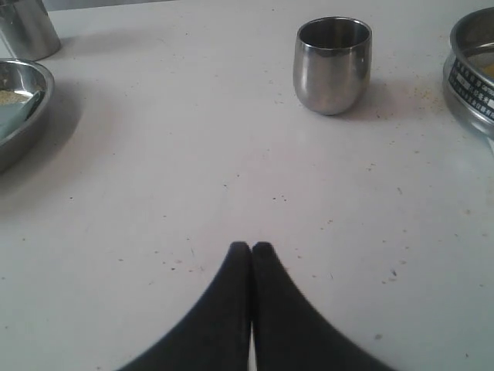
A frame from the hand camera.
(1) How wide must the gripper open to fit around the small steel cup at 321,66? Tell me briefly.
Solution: Around 6.9 centimeters, I'd say.
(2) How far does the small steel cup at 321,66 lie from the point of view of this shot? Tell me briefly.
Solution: Roughly 33.6 centimeters from the viewpoint.
